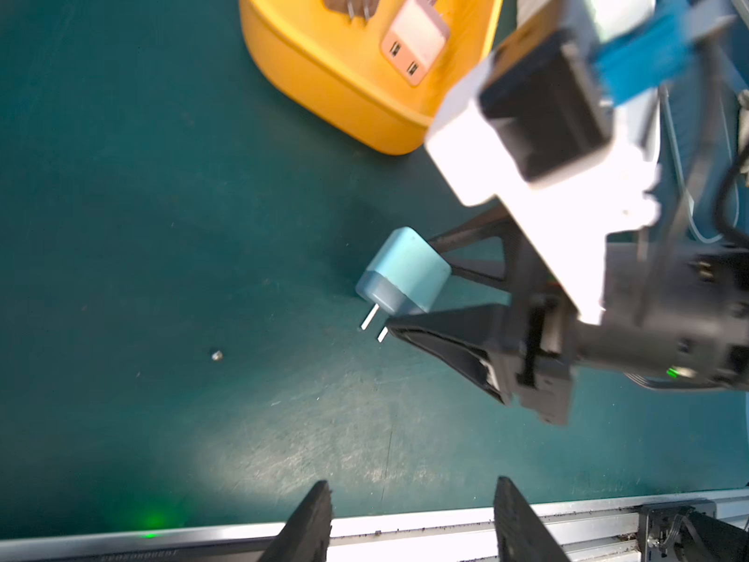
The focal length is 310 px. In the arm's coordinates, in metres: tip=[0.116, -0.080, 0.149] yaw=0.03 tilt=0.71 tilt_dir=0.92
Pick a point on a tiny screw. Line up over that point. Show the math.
Tiny screw: at (216, 355)
Spot straight below the gripper: (317, 390)
Gap right in the picture ≈ -0.061 m
Gap up in the picture ≈ 0.026 m
Picture right, in the arm's axes = (cos(yaw), sin(yaw)) = (cos(0.03), sin(0.03)) = (1.000, 0.030)
Picture up, in the arm's axes = (-sin(yaw), cos(yaw)) = (-0.030, 1.000)
Move = gap right · picture right + gap up · picture up = -0.061 · (1.000, 0.030) + 0.026 · (-0.030, 1.000) = (-0.062, 0.024) m
Target = tip + move = (0.116, -0.080) + (-0.062, 0.024) = (0.054, -0.056) m
Length of the move = √((-0.062)² + 0.024²) = 0.066 m
Already lined up (within 0.02 m)? 0.066 ≥ 0.02, so no
